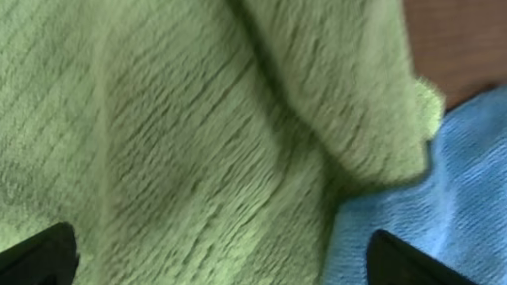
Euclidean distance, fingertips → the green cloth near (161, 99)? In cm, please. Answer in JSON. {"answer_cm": 7.4}
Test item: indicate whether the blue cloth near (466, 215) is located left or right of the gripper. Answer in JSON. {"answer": "right"}
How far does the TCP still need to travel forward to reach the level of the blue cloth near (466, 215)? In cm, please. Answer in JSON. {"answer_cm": 6.0}
